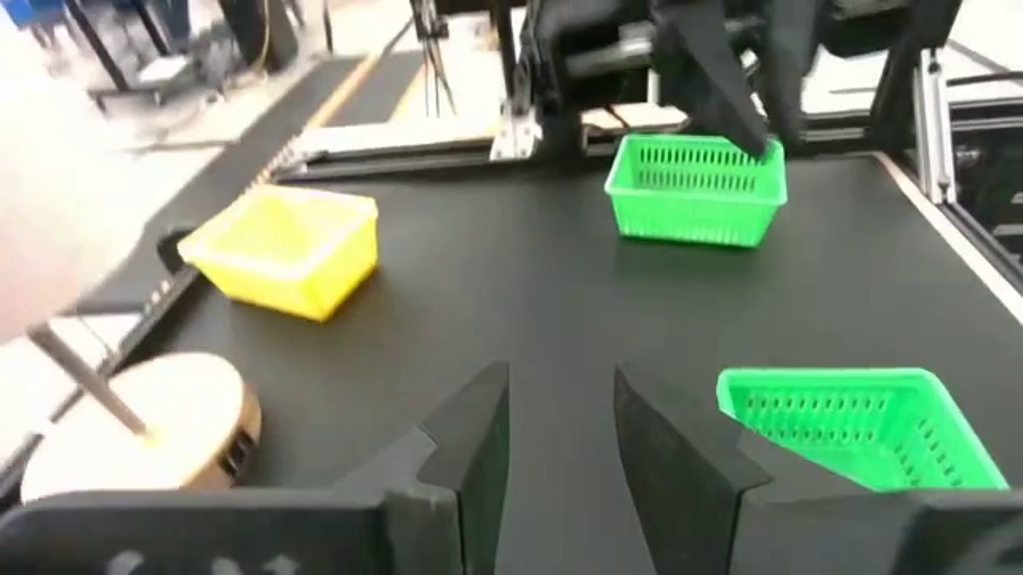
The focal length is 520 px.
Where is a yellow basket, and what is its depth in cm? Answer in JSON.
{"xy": [282, 249], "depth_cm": 54.7}
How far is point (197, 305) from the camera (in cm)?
50.7
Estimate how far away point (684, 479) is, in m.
0.07
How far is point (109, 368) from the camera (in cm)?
43.4
